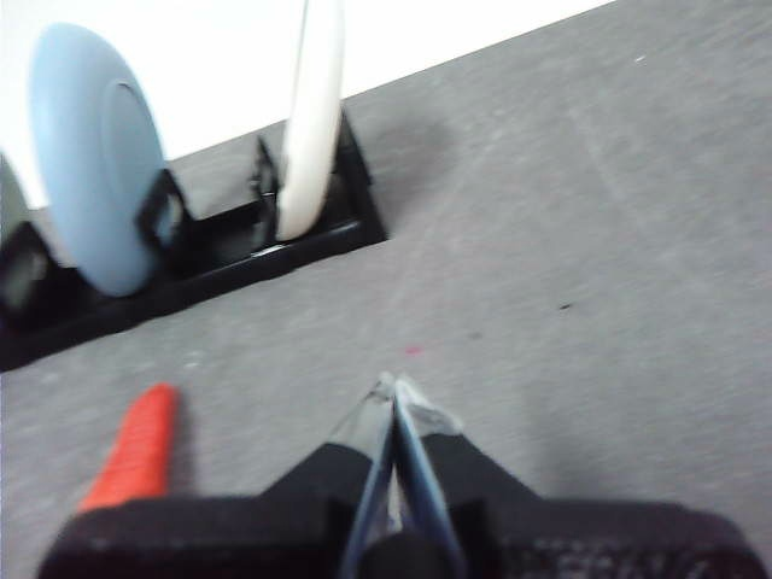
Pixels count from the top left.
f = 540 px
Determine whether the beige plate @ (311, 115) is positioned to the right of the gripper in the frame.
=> Nope
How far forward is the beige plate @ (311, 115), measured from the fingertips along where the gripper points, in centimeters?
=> 24.1 cm
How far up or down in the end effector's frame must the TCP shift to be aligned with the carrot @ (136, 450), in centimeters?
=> Down by 11.7 cm
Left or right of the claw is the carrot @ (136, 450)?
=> Left
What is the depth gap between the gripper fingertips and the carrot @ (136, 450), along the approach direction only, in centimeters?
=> 12.9 cm
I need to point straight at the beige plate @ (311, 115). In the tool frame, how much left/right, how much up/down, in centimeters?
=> Left by 5.2 cm, up by 5.0 cm
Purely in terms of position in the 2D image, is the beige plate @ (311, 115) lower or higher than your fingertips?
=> Higher
